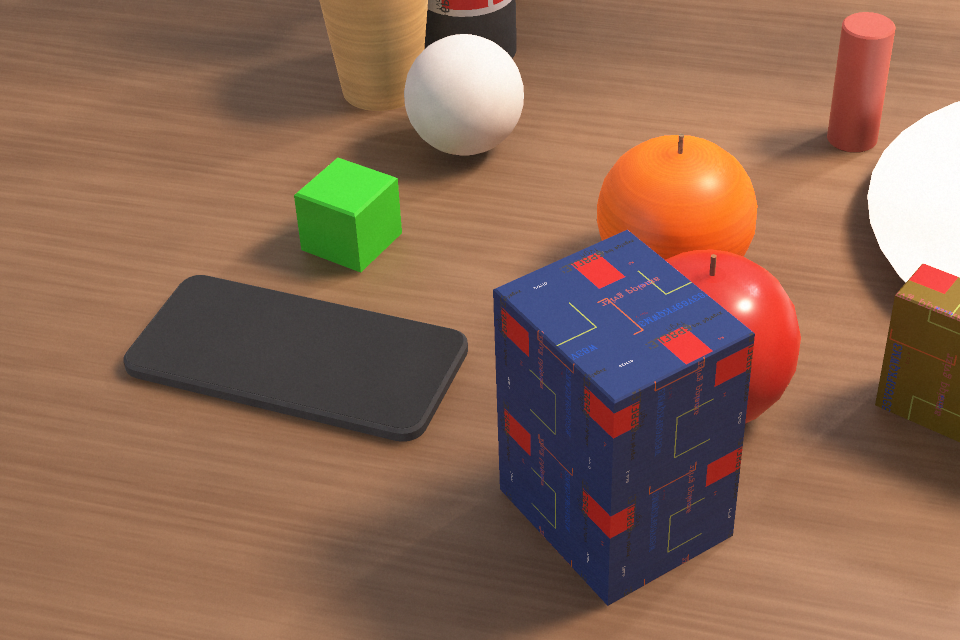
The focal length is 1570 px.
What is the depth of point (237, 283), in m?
0.796
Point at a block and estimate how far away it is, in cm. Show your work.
Location: (348, 214)
Edge pixels: (294, 195), (401, 232)
Size in the image = sqrt((401 - 294)^2 + (232 - 195)^2) = 113 px
Real size ≈ 6.2 cm
Depth = focal length * real size / size in the image = 1570 * 6.2 / 113 = 86.1 cm
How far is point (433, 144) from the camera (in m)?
0.869
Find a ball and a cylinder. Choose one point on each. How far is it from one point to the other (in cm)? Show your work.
Ball: pixel (464, 94), depth ≈ 84.2 cm
Cylinder: pixel (860, 81), depth ≈ 84.8 cm
Difference in the image plane ≈ 21.4 cm
Depth difference = 84.8 - 84.2 = 0.6 cm
Total distance = sqrt(difference in the image plane^2 + depth difference^2) = sqrt(21.4^2 + 0.6^2) = 21.4 cm
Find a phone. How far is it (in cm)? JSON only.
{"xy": [299, 356], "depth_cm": 75.3}
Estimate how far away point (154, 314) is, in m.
0.792
